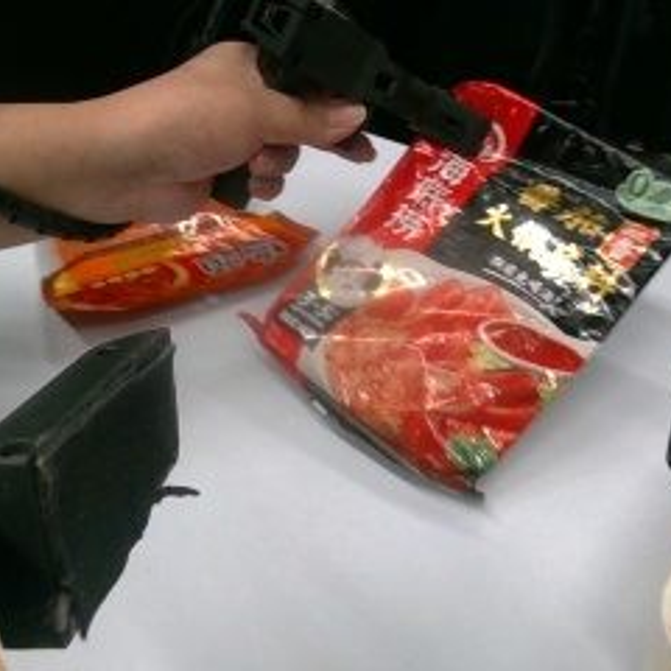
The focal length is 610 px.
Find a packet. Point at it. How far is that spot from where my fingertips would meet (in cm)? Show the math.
Where the fingertips would meet: pixel (410, 370), depth: about 11.2 cm
Packet: pixel (434, 328), depth: about 30.8 cm
Forward = object depth - fingertip depth = 30.8 - 11.2 = 19.6 cm
Right of the fingertips: about 2.8 cm
Down from the fingertips: about -1.0 cm
Distance = sqrt(forward^2 + right^2 + down^2) = sqrt(19.6^2 + 2.8^2 + (-1.0)^2) = 19.8 cm
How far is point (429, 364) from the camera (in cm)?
30.0
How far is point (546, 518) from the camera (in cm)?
27.4
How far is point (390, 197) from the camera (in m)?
0.34
